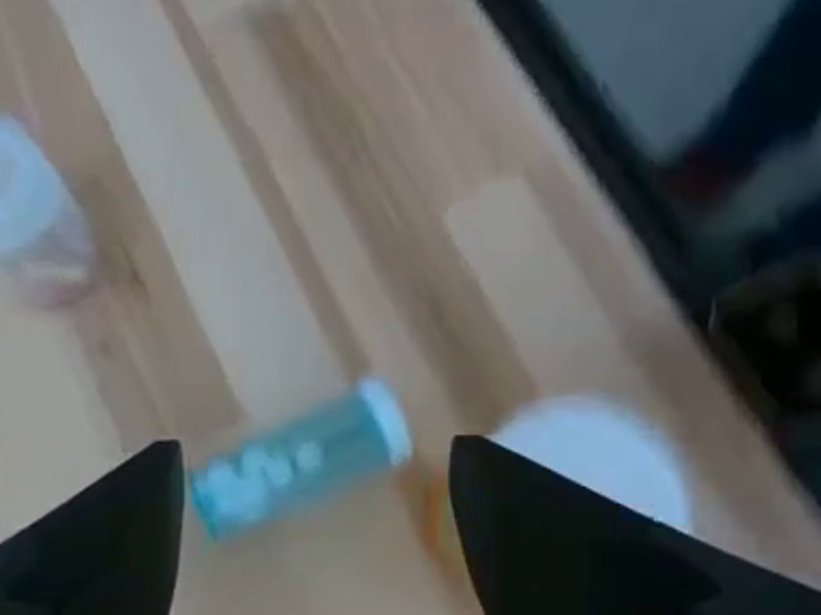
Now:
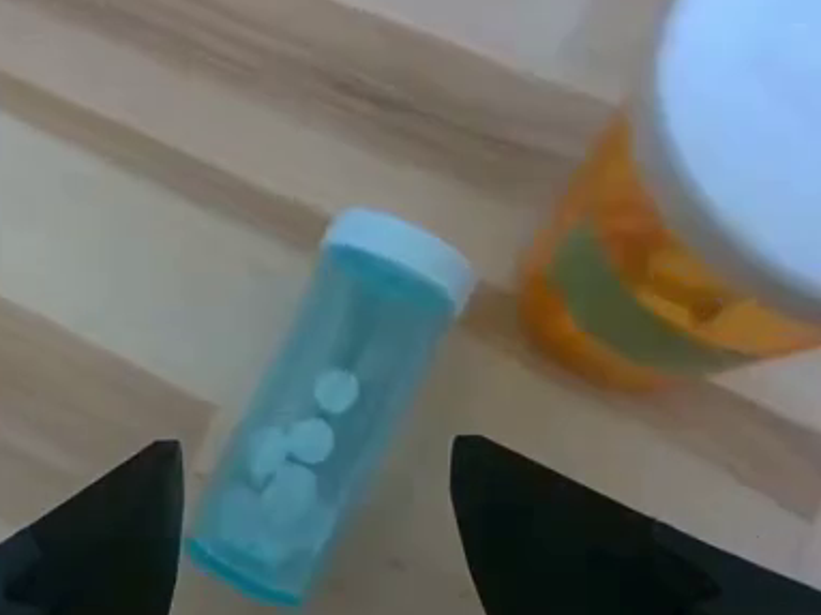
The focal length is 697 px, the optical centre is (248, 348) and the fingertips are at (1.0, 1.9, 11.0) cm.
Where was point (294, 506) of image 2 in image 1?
[248, 492]
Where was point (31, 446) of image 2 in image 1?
[142, 367]
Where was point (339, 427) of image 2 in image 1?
[297, 476]
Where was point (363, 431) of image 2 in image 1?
[308, 486]
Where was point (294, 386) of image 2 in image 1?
[290, 441]
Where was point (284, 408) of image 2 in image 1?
[278, 441]
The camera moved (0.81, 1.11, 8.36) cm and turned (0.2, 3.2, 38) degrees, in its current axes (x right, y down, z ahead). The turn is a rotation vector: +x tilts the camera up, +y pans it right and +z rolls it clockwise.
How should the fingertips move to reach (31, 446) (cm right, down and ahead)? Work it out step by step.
In image 1: (142, 367)
Lens distortion: small
Corrected for the turn = (142, 367) rotated by (-0.2, -3.2, -38) degrees = (140, 444)
Shift in x = 140 - 31 = 109 px
Pixels from centre = 140 - 248 = -108 px
Depth = (focal length × move right - pixels from centre × move ahead) / shift = (697 × 0.81 - (-108) × 8.36) / 109 = (564.57 - (-902.88)) / 109 = 1467.45 / 109 = 13.5 cm
Right of the camera = (x - centre x) × depth / focal length = (31 - 248) × 13.5 / 697 = -4.2 cm
Down from the camera = (y - centre y) × depth / focal length = (446 - 348) × 13.5 / 697 = 1.9 cm
From the fingertips = (right, down, depth) - fingertips = (-4.2, 1.9, 13.5) - (1.0, 1.9, 11.0) = (-5.2, 0.0, 2.5) cm
Is that point where the fingertips would close? no
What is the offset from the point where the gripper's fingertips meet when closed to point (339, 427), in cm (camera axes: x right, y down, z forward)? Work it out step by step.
In image 1: (297, 476)
Lens distortion: small
Corrected for the turn = (297, 476) rotated by (-0.2, -3.2, -38) degrees = (330, 433)
Shift in x = 330 - 339 = -9 px, too small to triangulate
Depth ≈ 11.5 cm
Right of the camera = (x - centre x) × depth / focal length = (339 - 248) × 11.5 / 697 = 1.5 cm
Down from the camera = (y - centre y) × depth / focal length = (427 - 348) × 11.5 / 697 = 1.3 cm
From the fingertips = (right, down, depth) - fingertips = (1.5, 1.3, 11.5) - (1.0, 1.9, 11.0) = (0.5, -0.6, 0.5) cm
Is that point where the fingertips would close? maybe
